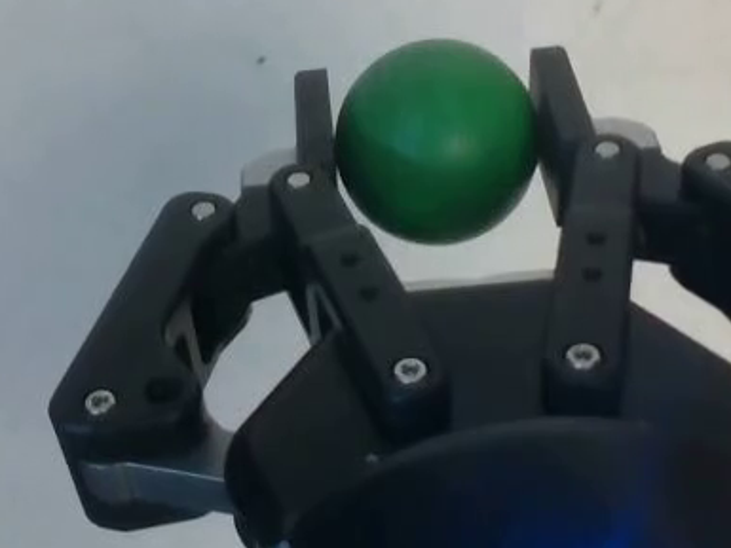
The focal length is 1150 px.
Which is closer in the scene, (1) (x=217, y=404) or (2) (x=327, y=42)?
(2) (x=327, y=42)

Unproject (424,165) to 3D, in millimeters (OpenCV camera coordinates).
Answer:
(10, -19, 198)

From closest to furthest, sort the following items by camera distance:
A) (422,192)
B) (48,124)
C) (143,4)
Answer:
(422,192)
(143,4)
(48,124)

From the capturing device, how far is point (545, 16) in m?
0.389

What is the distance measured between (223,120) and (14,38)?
0.079m

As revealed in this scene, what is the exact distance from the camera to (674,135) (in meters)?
0.416

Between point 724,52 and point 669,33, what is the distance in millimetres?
20

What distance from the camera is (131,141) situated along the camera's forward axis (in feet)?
1.403

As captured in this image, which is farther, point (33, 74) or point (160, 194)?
point (160, 194)

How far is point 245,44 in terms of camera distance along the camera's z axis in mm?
401

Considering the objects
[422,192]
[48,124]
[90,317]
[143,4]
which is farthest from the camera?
[90,317]

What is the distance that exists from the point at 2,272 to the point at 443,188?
319mm

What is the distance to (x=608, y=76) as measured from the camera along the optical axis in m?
0.402

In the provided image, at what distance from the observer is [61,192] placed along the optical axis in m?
0.444

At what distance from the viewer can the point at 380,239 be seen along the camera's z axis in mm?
444

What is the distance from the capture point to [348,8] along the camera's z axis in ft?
1.280

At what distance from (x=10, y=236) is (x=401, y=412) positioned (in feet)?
1.181

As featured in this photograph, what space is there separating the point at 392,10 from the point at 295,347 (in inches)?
6.38

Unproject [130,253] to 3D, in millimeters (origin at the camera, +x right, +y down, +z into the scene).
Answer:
(-95, -8, 462)

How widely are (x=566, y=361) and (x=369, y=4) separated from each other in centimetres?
27.4

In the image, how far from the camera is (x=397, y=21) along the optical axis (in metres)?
0.393

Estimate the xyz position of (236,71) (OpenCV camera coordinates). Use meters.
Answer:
(-0.046, -0.072, 0.407)

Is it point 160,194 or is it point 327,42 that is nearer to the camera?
point 327,42
